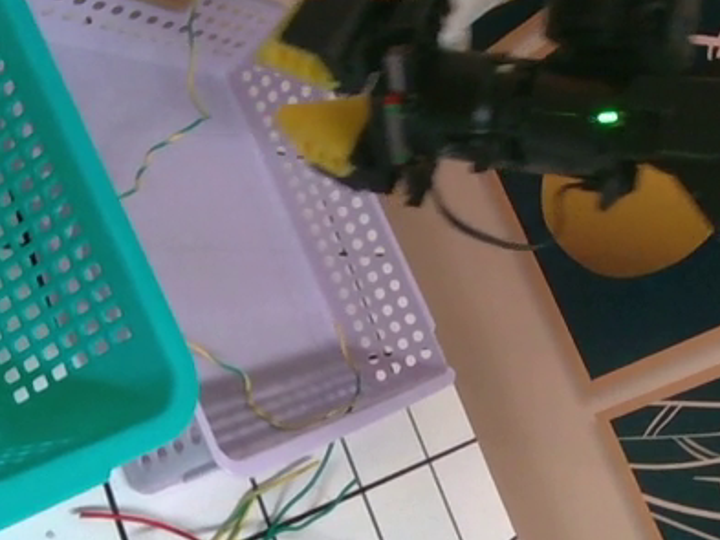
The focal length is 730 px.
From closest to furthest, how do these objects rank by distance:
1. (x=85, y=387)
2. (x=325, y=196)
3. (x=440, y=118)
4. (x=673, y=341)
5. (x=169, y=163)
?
(x=85, y=387)
(x=440, y=118)
(x=169, y=163)
(x=325, y=196)
(x=673, y=341)

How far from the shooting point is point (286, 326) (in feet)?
1.816

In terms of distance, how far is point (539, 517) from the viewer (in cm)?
71.0

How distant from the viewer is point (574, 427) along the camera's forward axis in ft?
2.283

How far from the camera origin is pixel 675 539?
25.20 inches

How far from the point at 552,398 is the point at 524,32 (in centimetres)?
36.7

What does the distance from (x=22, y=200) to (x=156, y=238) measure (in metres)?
0.148

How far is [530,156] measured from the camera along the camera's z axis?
0.357 meters

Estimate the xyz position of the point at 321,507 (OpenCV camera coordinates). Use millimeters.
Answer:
(-27, 166, 497)

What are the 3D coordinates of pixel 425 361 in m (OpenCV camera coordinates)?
(0.052, 0.072, 0.560)

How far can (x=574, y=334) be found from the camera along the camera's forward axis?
0.700 metres

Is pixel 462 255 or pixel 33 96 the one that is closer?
pixel 33 96

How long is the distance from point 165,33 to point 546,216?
385mm

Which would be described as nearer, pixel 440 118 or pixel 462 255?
pixel 440 118

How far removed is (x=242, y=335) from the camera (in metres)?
0.516

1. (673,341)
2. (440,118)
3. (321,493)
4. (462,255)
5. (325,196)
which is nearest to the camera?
(440,118)

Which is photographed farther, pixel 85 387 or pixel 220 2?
pixel 220 2

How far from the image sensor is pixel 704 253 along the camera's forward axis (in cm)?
63.3

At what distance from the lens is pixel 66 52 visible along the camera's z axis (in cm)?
51.2

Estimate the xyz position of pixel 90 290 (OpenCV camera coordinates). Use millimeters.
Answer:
(-122, 10, 339)

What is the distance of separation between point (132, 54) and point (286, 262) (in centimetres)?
19.0

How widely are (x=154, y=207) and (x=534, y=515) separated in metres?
0.476

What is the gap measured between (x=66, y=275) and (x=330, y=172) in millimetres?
159
